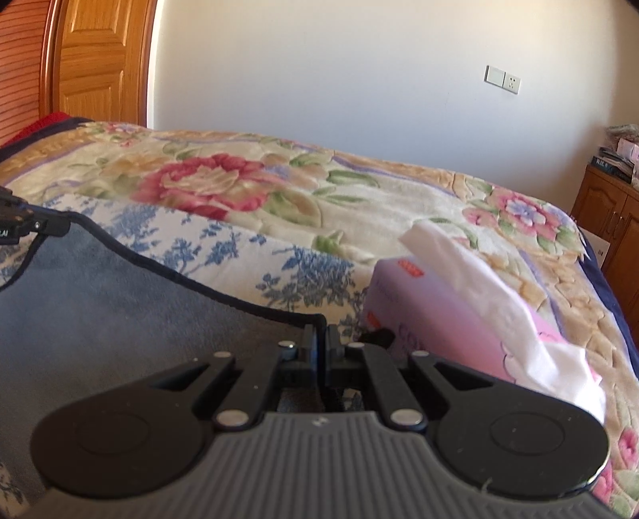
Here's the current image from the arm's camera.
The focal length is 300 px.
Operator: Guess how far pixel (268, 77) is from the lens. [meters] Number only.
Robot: 1.268
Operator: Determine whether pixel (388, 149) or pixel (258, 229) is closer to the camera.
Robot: pixel (258, 229)
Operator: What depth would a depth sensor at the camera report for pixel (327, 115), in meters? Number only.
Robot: 1.302
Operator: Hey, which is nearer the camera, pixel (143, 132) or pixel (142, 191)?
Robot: pixel (142, 191)
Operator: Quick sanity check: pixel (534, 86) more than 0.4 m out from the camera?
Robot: Yes.
